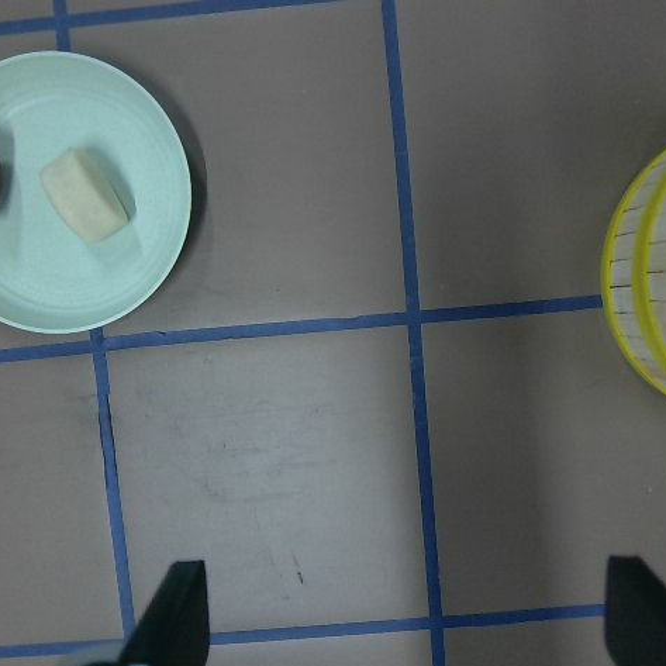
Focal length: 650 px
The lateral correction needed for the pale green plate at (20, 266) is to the left.
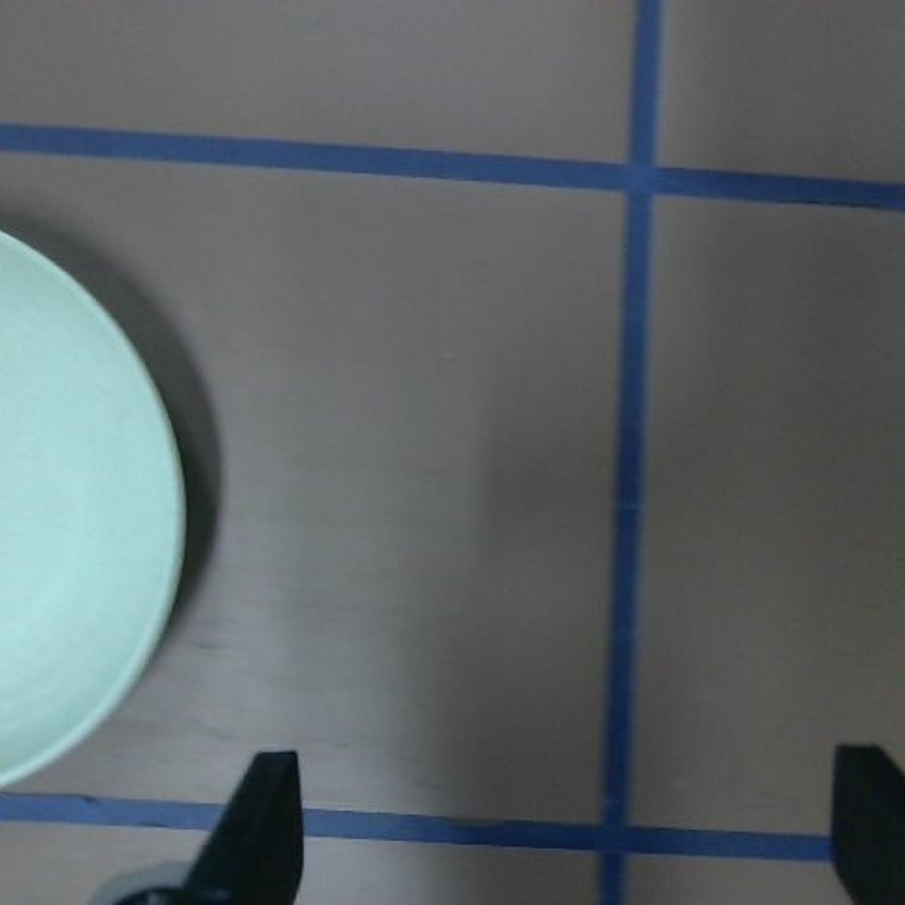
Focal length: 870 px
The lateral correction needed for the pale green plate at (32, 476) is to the left.
